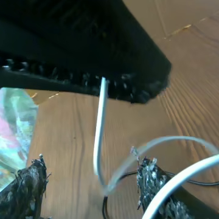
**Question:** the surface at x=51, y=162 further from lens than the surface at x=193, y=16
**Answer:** No.

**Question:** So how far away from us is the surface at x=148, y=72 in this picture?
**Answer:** 75 millimeters.

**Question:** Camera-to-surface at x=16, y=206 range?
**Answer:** 58 millimeters.

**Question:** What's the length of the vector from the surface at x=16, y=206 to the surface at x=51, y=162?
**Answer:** 537 millimeters.

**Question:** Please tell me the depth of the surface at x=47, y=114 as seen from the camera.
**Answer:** 757 millimeters.

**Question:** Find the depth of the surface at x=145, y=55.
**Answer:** 76 millimeters.

